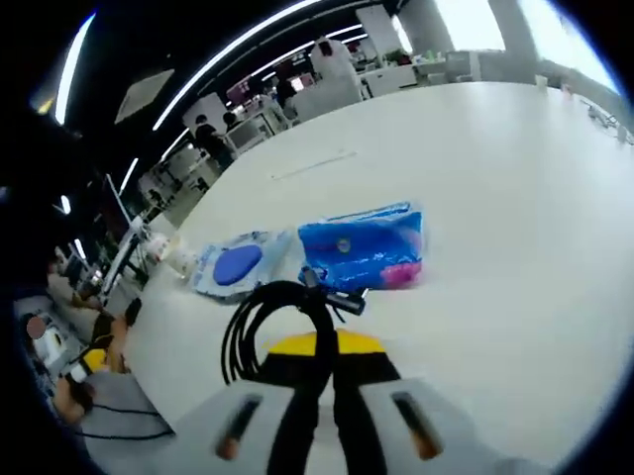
So how far away from us is point (378, 127) in this picture? 48.0 centimetres
Point (417, 361) vs point (184, 116): is the first one nearer the camera? (yes/no) yes
Can you tell how far point (390, 131) is from the camera? 43.1 centimetres
Of point (281, 178) and point (282, 318), which has the smaller depth? point (282, 318)
How far does the camera sit from point (372, 275)? 19.1 centimetres
